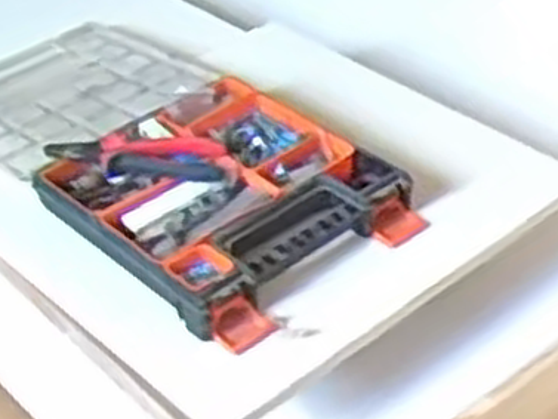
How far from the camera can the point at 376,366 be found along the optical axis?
1.128m

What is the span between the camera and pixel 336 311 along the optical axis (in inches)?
44.71

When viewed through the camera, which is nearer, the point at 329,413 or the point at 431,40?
the point at 329,413

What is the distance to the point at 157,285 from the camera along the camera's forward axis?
1.125 m

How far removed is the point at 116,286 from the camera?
114.1 centimetres

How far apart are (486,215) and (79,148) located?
0.441 metres

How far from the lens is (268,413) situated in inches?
41.49

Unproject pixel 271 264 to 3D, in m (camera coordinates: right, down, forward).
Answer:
(-0.007, 0.053, 1.134)

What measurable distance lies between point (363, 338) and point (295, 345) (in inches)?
2.64

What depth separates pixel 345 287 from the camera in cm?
115.6

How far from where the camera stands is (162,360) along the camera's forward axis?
108.6cm

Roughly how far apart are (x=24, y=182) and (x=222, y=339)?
322 millimetres

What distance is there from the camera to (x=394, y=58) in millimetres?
1813

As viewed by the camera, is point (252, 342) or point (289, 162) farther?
point (289, 162)

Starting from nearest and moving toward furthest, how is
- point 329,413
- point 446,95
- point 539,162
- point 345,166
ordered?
point 329,413
point 345,166
point 539,162
point 446,95

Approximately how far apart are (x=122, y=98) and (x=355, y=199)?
37.2 centimetres

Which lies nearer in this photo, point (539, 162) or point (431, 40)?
point (539, 162)

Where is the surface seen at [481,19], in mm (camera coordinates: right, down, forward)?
(320, -299, 1850)

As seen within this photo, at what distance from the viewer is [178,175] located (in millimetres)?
1225

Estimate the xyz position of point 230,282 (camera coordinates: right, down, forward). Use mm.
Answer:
(-47, 70, 1117)

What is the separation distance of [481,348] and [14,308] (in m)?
0.542

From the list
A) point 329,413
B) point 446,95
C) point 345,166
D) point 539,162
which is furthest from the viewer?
point 446,95

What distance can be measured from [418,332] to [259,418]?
0.661 ft
